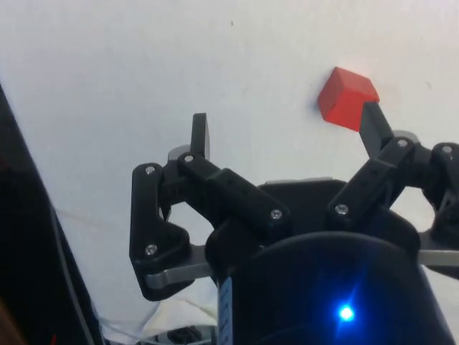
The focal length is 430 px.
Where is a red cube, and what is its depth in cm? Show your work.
Position in the image: (346, 90)
Edge pixels: (334, 123), (361, 75)
Apparent size = sqrt((361 - 334)^2 + (123 - 75)^2) = 55 px
True size ≈ 6.7 cm
Depth = focal length * true size / apparent size = 430 * 6.7 / 55 = 52.4 cm
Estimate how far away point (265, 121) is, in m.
0.58
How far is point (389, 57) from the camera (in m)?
0.53
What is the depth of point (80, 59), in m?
0.53
